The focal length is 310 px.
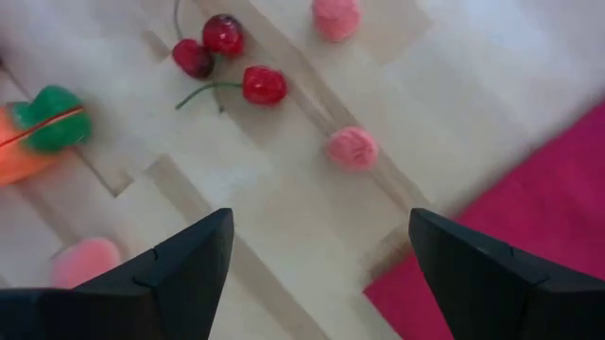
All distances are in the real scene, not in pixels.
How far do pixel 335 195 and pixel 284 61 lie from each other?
0.287 ft

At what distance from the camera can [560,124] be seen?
0.184 m

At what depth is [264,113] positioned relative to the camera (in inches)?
7.39

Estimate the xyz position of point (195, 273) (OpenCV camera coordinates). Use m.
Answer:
(-0.026, 0.025, 0.074)

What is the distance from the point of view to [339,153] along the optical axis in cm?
17.2

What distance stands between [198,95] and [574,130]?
0.227 metres

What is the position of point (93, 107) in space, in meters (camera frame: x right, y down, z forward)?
(-0.130, -0.040, 0.190)

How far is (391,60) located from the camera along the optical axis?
0.186 m

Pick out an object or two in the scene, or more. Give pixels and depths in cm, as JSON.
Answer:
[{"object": "pink berry", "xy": [353, 149], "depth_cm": 16.9}]

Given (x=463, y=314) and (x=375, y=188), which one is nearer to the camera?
(x=463, y=314)

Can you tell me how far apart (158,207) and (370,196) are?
0.130 meters

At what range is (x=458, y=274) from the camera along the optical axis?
0.266ft

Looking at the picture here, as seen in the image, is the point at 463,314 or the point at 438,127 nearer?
the point at 463,314

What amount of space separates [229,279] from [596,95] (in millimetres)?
249

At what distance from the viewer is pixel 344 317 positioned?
0.188 meters

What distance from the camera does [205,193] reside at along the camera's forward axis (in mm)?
189

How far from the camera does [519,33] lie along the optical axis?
18.4cm
